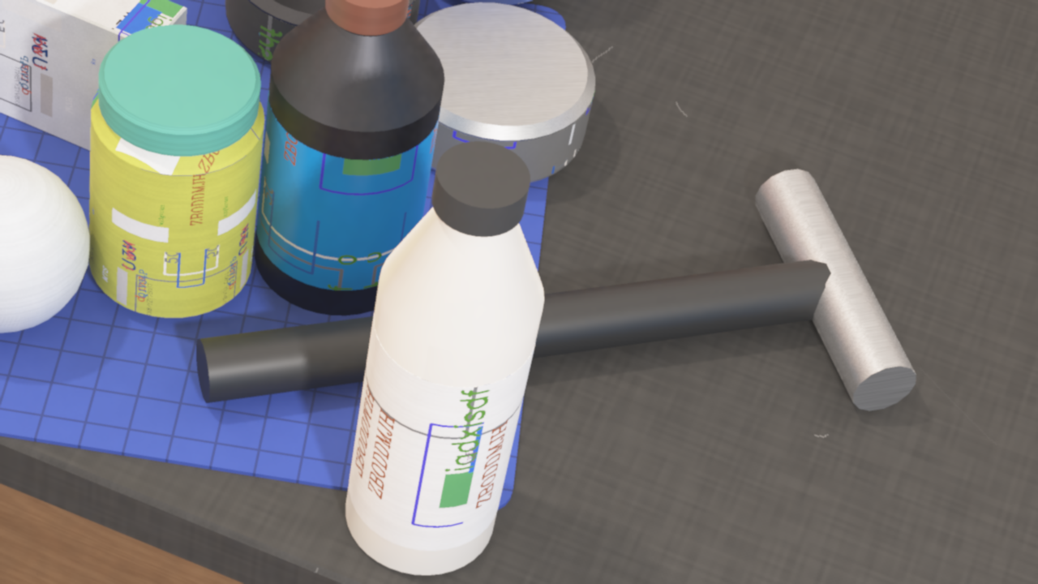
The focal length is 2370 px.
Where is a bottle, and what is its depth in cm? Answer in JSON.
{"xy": [447, 369], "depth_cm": 77.5}
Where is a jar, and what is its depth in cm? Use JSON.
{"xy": [174, 170], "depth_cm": 85.9}
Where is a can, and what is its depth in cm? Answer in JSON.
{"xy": [510, 83], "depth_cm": 99.2}
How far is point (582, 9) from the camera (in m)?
1.088
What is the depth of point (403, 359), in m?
0.781
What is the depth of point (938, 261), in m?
1.010
